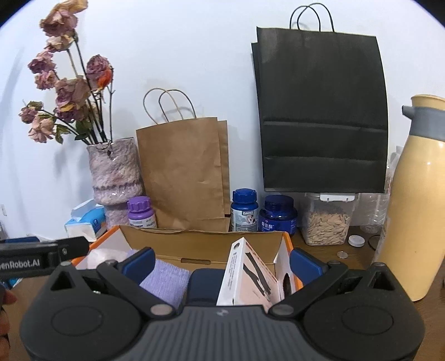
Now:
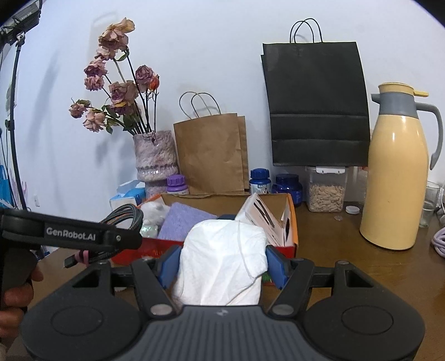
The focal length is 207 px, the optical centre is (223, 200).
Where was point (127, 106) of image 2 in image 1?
[76, 110]
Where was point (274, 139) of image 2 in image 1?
[268, 155]
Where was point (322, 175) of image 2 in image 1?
[326, 203]
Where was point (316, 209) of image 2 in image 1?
[315, 243]
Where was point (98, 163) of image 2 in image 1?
[57, 174]
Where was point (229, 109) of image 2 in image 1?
[207, 112]
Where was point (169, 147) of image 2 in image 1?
[130, 161]
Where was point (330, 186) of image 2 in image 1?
[333, 215]
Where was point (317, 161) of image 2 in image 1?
[322, 186]
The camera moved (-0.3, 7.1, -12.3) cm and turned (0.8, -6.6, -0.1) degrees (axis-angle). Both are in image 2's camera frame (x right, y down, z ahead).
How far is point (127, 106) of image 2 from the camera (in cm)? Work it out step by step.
Match in image 1: (76, 110)
Lens distortion: too large to triangulate
Estimated depth ≈ 45.5 cm
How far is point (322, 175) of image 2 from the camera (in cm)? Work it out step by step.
Match in image 1: (326, 203)
Lens distortion: too large to triangulate
Estimated depth ≈ 46.1 cm
